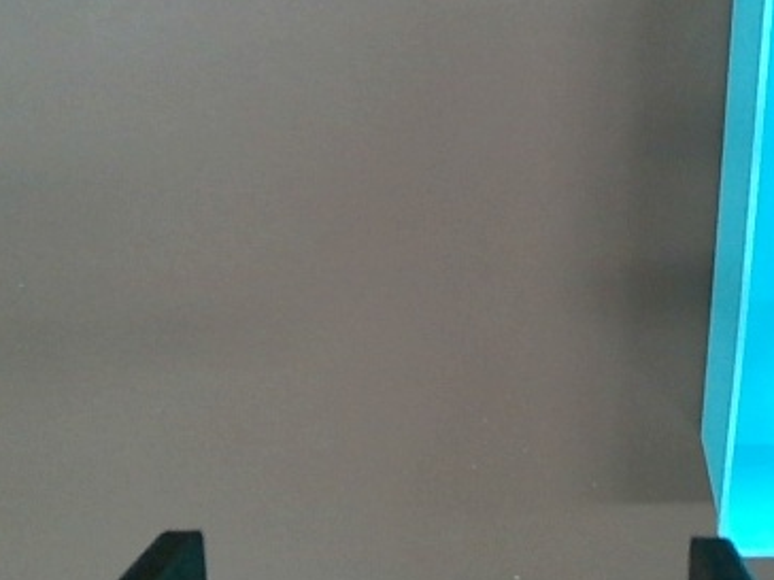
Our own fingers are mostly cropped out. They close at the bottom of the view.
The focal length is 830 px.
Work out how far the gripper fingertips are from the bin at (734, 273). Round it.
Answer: 29 centimeters
